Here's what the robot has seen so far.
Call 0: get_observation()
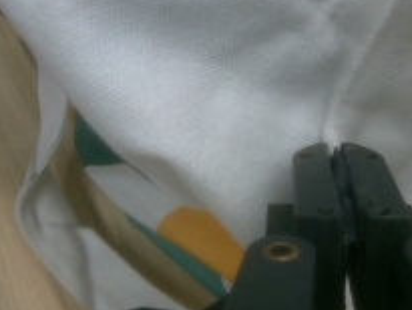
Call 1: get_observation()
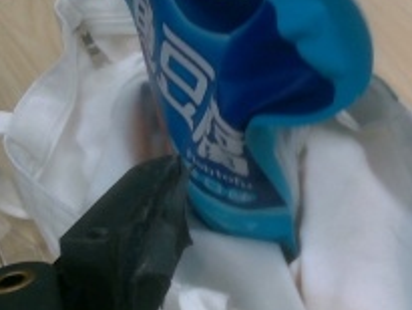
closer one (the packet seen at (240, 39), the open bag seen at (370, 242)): packet
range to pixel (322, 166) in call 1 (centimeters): 26
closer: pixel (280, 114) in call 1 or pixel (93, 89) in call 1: pixel (280, 114) in call 1
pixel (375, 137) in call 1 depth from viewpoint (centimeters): 26
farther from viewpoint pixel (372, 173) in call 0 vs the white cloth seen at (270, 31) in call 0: white cloth seen at (270, 31) in call 0
